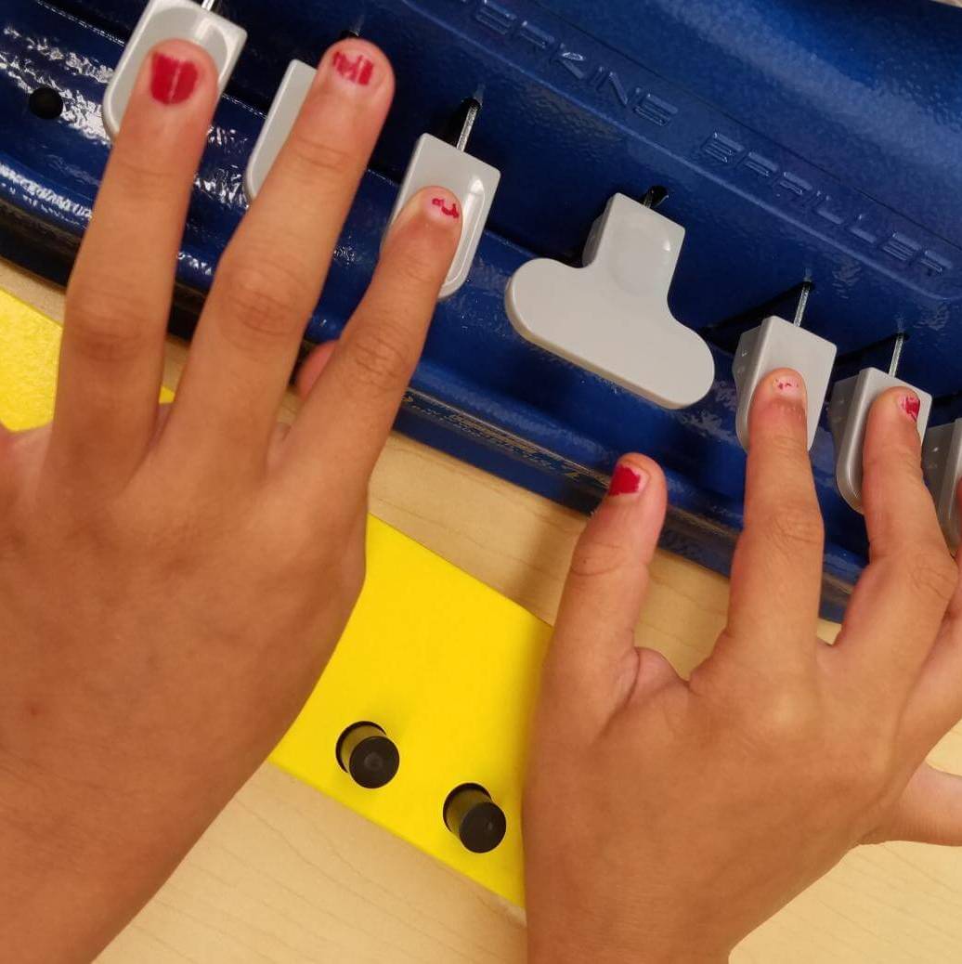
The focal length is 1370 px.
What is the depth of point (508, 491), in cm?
33.0
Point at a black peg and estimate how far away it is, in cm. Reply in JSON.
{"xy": [474, 817], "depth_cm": 28.1}
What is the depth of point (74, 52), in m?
0.301
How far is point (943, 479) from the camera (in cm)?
34.0
